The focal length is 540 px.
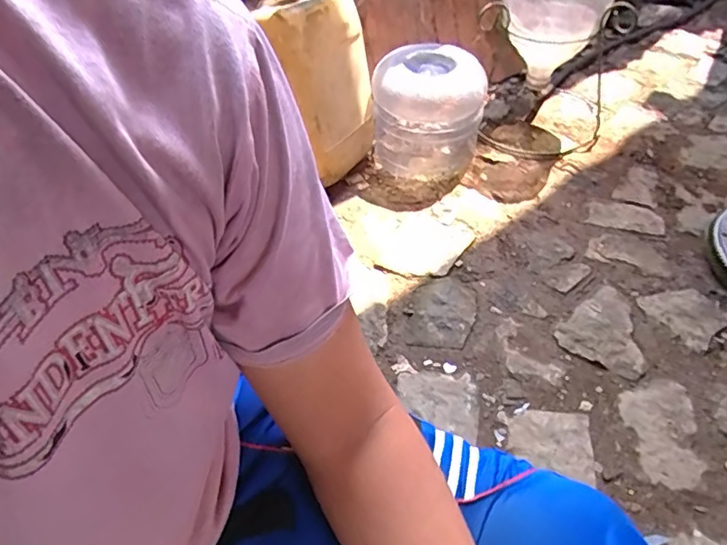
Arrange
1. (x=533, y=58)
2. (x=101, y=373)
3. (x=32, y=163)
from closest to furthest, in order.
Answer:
(x=32, y=163) → (x=101, y=373) → (x=533, y=58)

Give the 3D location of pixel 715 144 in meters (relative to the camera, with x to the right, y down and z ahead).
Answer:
(0.850, -0.309, 1.307)

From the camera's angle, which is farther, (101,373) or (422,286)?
(422,286)

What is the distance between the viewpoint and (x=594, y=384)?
0.945 meters

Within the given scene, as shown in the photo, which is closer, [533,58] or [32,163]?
[32,163]

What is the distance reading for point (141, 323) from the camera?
26.7 cm

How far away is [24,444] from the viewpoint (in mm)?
232

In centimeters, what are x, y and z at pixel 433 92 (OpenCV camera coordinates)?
(15.0, -38.4, 115.4)

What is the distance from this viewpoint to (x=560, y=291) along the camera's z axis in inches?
42.42

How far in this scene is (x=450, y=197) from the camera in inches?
48.86

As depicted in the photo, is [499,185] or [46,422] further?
[499,185]

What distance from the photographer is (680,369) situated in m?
0.946

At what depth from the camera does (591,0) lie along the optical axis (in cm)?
109.4

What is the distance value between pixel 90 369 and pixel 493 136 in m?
1.305

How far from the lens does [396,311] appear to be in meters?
1.058

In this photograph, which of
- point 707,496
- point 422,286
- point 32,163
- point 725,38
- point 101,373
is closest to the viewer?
point 32,163

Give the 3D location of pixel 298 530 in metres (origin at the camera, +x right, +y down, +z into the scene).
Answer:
(-0.051, 0.203, 0.426)

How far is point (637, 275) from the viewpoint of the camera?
109.7 centimetres

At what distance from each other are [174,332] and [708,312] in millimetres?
1051

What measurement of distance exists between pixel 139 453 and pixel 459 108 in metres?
1.029

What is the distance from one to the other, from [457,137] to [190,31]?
1133 millimetres

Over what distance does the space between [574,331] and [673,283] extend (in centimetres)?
25.7

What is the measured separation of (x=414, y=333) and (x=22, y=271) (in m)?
0.859
